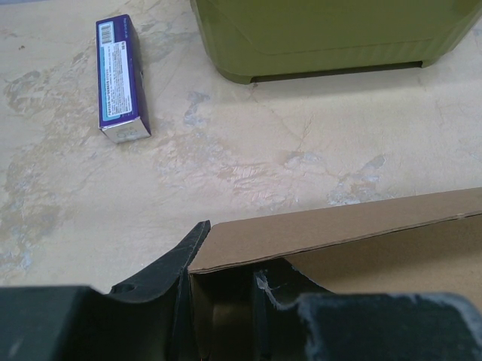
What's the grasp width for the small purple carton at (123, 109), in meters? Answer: It measures about 0.054 meters.
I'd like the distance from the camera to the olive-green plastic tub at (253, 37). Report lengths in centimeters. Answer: Estimated at 31.7 centimeters.
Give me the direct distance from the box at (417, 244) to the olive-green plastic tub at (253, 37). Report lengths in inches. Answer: 10.2 inches or so.
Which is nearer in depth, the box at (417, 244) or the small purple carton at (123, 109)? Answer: The box is nearer.
